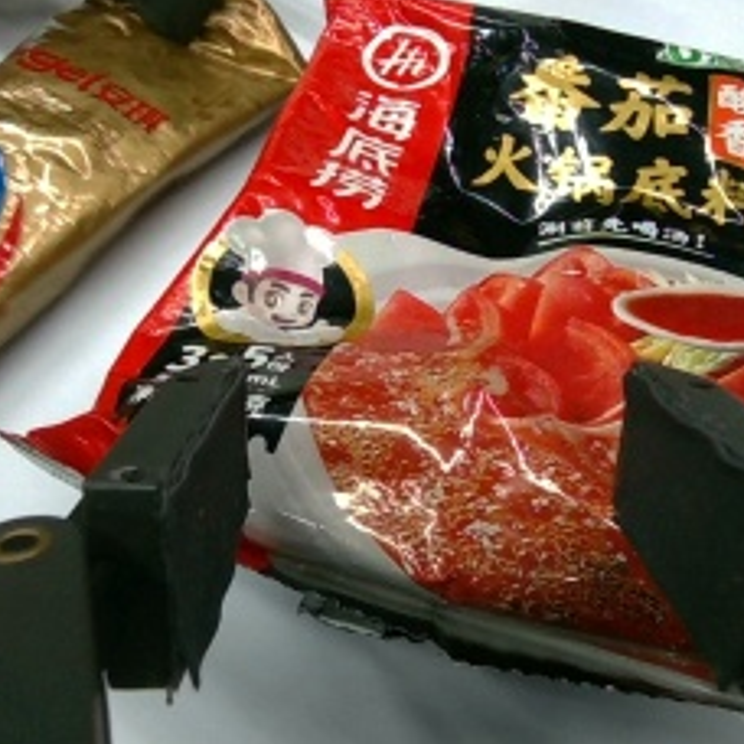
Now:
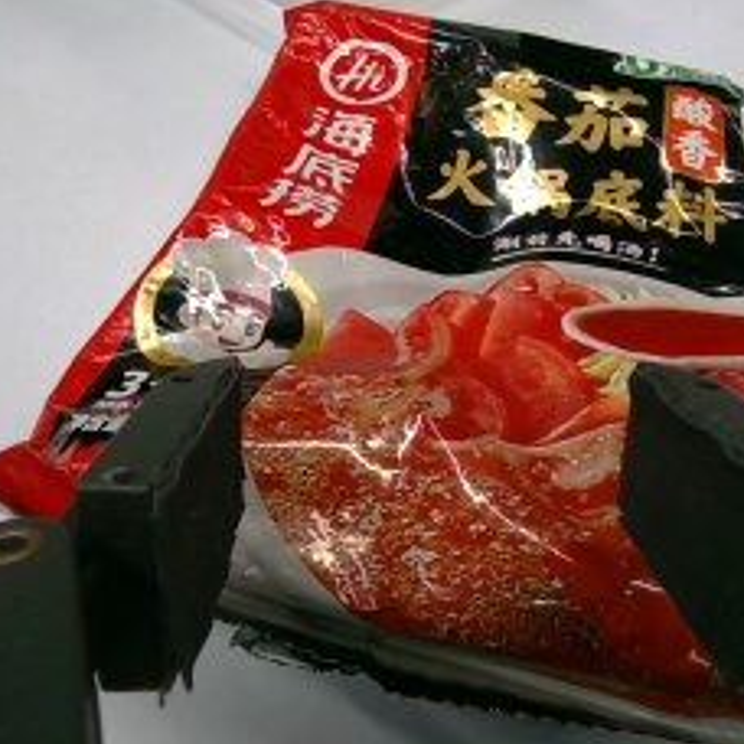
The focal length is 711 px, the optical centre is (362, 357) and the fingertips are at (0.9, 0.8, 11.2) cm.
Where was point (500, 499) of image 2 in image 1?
[561, 475]
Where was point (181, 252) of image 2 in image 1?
[234, 230]
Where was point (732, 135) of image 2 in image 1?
out of view
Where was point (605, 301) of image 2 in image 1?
[653, 286]
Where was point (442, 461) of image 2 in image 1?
[502, 438]
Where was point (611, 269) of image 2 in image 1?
[660, 255]
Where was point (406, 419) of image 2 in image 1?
[465, 396]
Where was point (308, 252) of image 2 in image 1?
[357, 233]
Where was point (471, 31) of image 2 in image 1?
[515, 18]
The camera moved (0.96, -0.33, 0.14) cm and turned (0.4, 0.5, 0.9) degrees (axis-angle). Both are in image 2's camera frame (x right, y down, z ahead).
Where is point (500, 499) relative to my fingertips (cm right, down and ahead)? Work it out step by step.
Match in image 1: (561, 475)
Lens distortion: small
With the camera's turn undone = (561, 475) rotated by (-0.4, -0.5, -0.9) degrees = (556, 477)
Shift in x = 556 - 500 = 56 px
Pixels from centre = 556 - 362 = 194 px
Depth = (focal length * move right - pixels from centre * move ahead) / shift = (711 * 0.96 - 194 * 0.14) / 56 = (682.56 - 27.16) / 56 = 655.4 / 56 = 11.7 cm
Right of the camera = (x - centre x) * depth / focal length = (500 - 362) * 11.7 / 711 = 2.3 cm
Down from the camera = (y - centre y) * depth / focal length = (499 - 357) * 11.7 / 711 = 2.3 cm
From the fingertips = (right, down, depth) - fingertips = (2.3, 2.3, 11.7) - (0.9, 0.8, 11.2) = (1.4, 1.5, 0.5) cm
Between the fingers? maybe
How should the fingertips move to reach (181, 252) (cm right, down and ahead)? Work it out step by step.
Match in image 1: (234, 230)
Lens distortion: small
With the camera's turn undone = (234, 230) rotated by (-0.4, -0.5, -0.9) degrees = (226, 237)
Shift in x = 226 - 181 = 45 px
Pixels from centre = 226 - 362 = -136 px
Depth = (focal length * move right - pixels from centre * move ahead) / shift = (711 * 0.96 - (-136) * 0.14) / 45 = (682.56 - (-19.04)) / 45 = 701.6 / 45 = 15.6 cm
Right of the camera = (x - centre x) * depth / focal length = (181 - 362) * 15.6 / 711 = -4.0 cm
Down from the camera = (y - centre y) * depth / focal length = (252 - 357) * 15.6 / 711 = -2.3 cm
From the fingertips = (right, down, depth) - fingertips = (-4.0, -2.3, 15.6) - (0.9, 0.8, 11.2) = (-4.9, -3.1, 4.4) cm
Between the fingers? no
